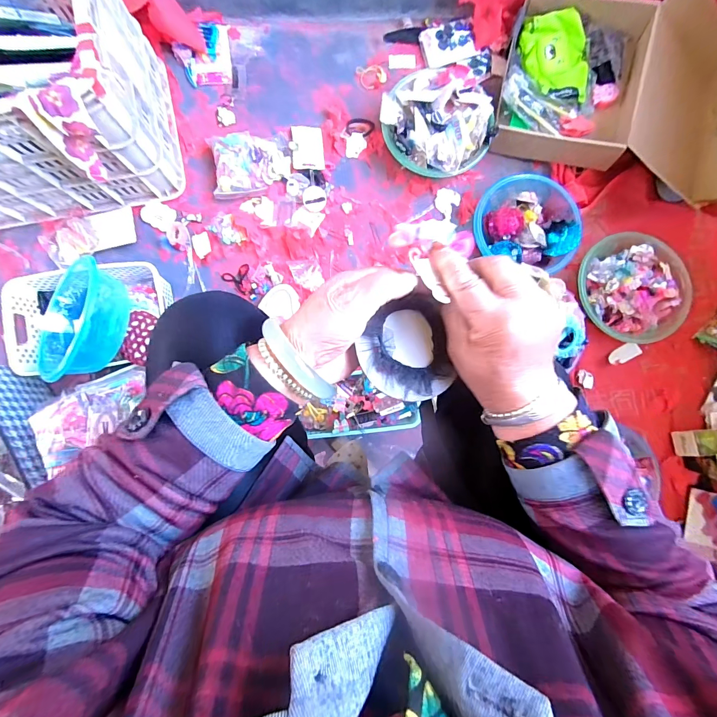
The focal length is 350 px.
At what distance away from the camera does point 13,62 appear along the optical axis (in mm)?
603

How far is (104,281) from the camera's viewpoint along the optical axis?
66.6 cm

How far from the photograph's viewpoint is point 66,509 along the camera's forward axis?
0.232 m

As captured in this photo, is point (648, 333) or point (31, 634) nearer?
point (31, 634)

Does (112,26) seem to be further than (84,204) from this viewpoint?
No

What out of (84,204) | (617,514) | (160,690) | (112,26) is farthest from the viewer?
(84,204)

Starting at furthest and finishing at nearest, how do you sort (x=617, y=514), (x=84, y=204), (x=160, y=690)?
(x=84, y=204) → (x=617, y=514) → (x=160, y=690)

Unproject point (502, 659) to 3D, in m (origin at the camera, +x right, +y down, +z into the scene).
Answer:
(0.069, 0.143, 0.169)

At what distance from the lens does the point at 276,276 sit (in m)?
0.787

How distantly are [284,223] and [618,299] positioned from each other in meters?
0.746

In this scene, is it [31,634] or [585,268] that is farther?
[585,268]

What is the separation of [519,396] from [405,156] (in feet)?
2.290

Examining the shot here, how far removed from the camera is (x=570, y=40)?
800 mm

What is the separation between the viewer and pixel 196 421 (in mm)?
242

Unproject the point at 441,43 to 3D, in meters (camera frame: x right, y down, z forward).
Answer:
(0.194, -0.743, 0.834)

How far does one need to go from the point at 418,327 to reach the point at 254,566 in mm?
201

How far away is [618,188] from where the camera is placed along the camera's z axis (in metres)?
0.826

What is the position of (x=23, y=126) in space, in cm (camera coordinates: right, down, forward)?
(-50.5, -34.9, 53.4)

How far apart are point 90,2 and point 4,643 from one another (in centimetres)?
79.8

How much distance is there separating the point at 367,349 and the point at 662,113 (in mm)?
1105

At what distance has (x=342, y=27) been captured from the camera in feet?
2.787

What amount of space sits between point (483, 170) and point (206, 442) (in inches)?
34.58

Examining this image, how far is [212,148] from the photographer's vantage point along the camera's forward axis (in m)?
0.779
